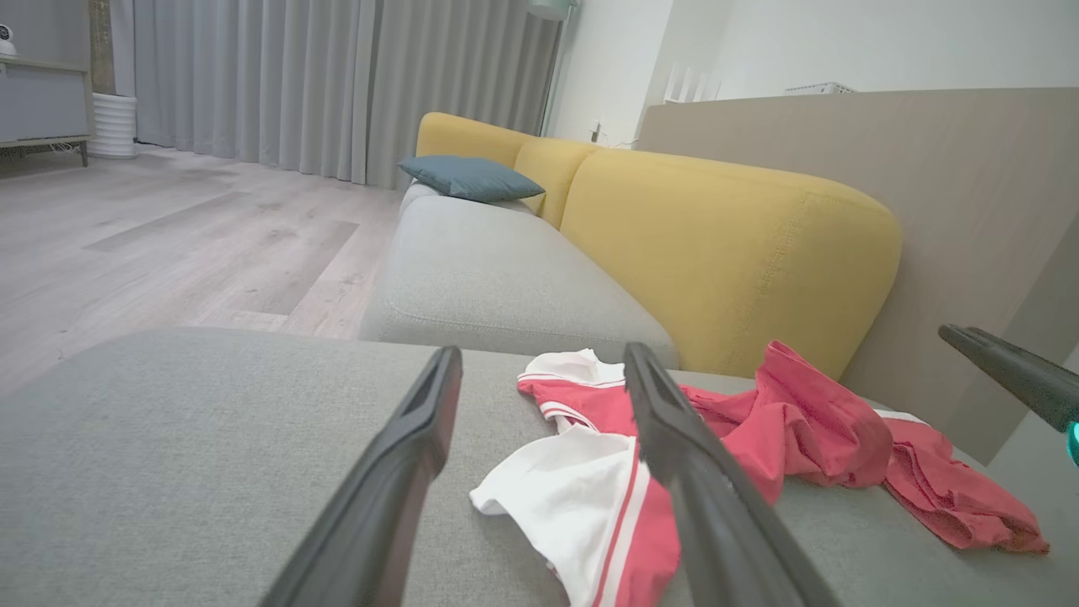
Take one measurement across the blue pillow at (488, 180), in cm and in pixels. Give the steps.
Actual size ≈ 64.2 cm
Opposite edges: (400, 166), (544, 190)
Apparent size = sqrt((544 - 400)^2 + (190 - 166)^2) = 146 px
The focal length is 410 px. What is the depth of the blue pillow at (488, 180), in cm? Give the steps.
Distance from the camera = focal length * actual size / apparent size = 410 * 64.2 / 146 = 180.3 cm
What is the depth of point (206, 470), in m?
0.250
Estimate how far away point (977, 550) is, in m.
0.341
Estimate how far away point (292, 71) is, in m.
3.022
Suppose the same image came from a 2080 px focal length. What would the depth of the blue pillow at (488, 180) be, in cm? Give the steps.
Distance from the camera = focal length * actual size / apparent size = 2080 * 64.2 / 146 = 914.6 cm
